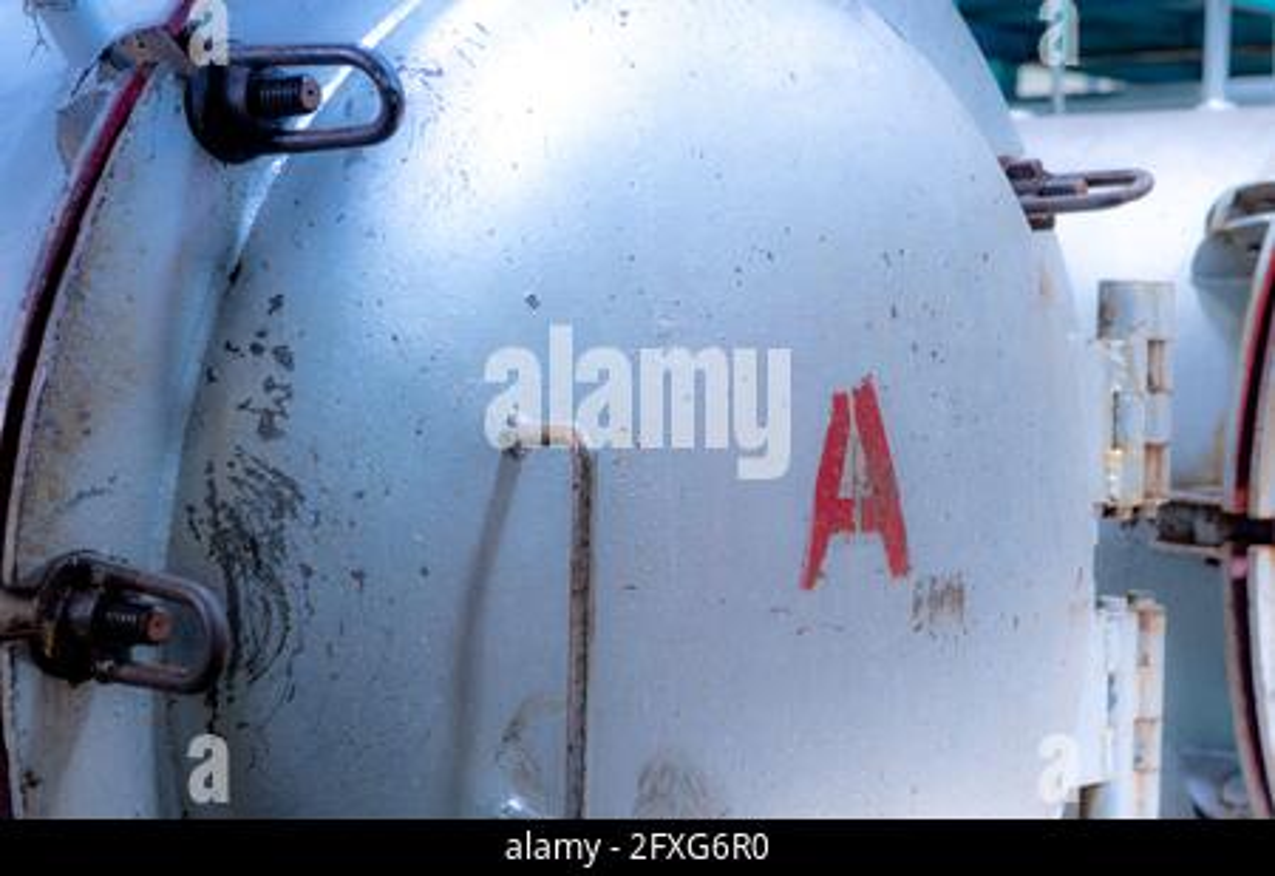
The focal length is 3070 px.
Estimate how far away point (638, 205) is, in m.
2.122
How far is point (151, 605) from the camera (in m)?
1.887
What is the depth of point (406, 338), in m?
1.988
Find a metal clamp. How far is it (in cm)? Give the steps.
Position in the image: (279, 97)
Edges: (188, 109), (403, 92)
Size in the image = sqrt((403 - 188)**2 + (109 - 92)**2) = 216 px
Actual size ~ 13.7 cm
Depth = focal length * actual size / size in the image = 3070 * 13.7 / 216 = 194.7 cm
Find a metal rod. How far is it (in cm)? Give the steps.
Position in the image: (576, 596)
Edges: (562, 426), (585, 815)
Size in the image = sqrt((585 - 562)**2 + (815 - 426)**2) = 390 px
Actual size ~ 25.5 cm
Depth = focal length * actual size / size in the image = 3070 * 25.5 / 390 = 200.7 cm
